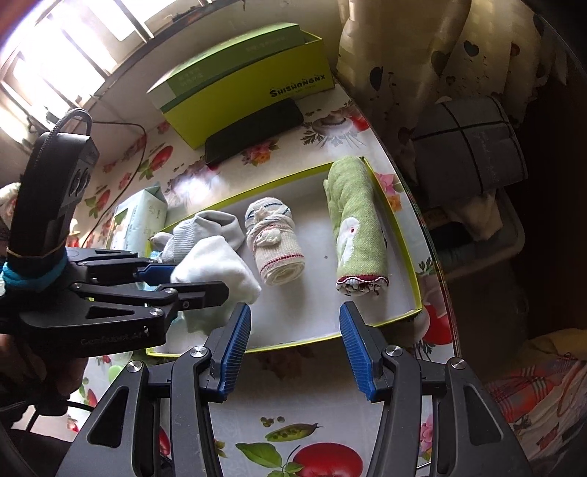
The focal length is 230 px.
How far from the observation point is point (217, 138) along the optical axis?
0.33 meters

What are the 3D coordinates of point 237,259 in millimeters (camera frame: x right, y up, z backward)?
(-45, -9, -178)

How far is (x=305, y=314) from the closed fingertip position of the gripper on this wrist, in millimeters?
74

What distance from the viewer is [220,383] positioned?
0.219ft

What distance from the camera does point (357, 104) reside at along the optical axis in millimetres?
314

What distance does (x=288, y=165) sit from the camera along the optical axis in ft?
0.88

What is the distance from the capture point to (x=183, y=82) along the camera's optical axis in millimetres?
232

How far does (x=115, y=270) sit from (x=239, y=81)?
0.30m

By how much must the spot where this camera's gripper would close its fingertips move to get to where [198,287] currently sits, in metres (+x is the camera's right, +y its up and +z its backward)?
(-0.067, 0.010, -0.015)

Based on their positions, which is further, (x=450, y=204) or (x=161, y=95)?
(x=450, y=204)

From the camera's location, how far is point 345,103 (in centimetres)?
28.2

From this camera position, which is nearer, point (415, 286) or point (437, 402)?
point (437, 402)

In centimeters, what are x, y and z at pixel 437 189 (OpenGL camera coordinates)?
(31.5, 13.0, -40.6)

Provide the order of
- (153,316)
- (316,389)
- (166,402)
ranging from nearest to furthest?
(153,316)
(316,389)
(166,402)

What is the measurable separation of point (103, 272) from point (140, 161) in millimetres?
437

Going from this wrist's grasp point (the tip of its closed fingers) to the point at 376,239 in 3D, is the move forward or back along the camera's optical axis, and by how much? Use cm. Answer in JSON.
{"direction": "forward", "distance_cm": 1.9}

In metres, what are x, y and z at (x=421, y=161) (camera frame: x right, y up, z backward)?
(0.273, 0.185, -0.398)

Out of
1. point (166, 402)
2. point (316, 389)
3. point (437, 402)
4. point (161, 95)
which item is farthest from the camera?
point (161, 95)

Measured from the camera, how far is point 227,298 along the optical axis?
173 mm

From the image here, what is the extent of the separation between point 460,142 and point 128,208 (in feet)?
2.08

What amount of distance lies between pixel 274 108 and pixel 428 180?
343mm

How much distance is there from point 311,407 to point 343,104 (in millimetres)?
385

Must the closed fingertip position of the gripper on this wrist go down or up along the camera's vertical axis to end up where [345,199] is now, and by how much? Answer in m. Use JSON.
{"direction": "up", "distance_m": 0.076}

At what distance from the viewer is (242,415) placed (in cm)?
18.3

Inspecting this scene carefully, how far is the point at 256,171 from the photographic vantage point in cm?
28.1

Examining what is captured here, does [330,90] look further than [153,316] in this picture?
Yes

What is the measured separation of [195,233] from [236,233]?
0.154 feet
